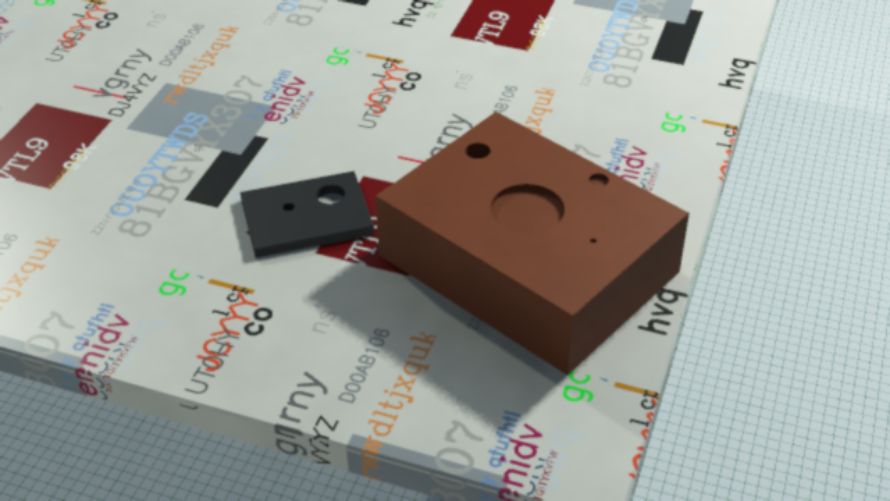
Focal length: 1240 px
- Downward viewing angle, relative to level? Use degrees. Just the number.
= 43
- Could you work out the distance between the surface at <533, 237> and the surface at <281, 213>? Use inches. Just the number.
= 8.6
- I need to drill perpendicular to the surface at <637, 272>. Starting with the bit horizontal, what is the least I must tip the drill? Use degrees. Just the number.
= 0
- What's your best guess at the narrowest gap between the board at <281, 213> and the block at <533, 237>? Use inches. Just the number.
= 0.7
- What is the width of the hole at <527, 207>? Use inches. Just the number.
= 2.2
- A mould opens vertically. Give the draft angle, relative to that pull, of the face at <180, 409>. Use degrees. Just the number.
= 0
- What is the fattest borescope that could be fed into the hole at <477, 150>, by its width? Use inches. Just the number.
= 0.8
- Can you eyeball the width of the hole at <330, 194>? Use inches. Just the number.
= 0.9
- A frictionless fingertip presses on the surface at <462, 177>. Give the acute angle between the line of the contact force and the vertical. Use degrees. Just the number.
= 0
